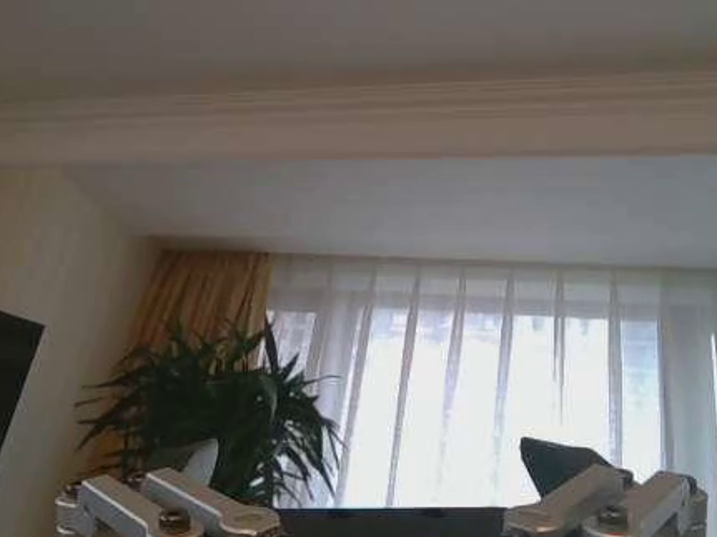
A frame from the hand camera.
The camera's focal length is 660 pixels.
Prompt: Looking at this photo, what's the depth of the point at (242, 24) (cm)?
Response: About 185.2cm.

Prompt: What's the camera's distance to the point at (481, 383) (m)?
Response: About 2.455m.

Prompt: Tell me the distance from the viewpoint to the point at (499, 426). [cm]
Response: About 236.4cm.

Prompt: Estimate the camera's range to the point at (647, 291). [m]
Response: About 2.496m.

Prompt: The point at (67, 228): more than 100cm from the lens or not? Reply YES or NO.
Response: YES.

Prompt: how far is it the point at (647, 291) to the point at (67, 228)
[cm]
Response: About 215.5cm.

